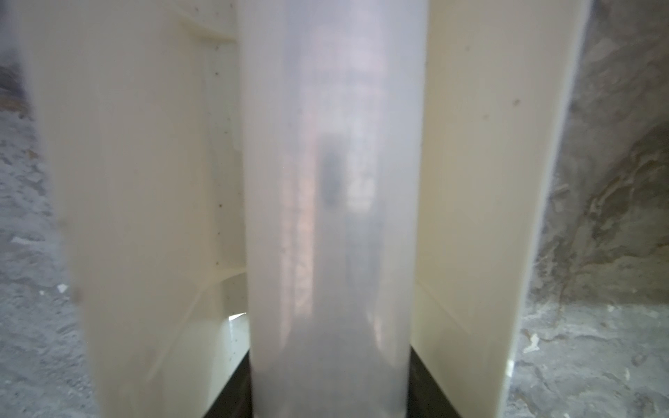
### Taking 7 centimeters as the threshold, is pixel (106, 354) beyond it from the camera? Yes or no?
Yes.

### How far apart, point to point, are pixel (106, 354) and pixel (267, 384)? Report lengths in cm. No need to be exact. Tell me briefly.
Best guess: 10 centimeters.

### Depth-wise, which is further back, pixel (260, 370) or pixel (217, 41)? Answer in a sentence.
The farther one is pixel (217, 41).

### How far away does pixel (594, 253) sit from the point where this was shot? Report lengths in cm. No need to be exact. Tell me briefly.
About 14 centimeters.

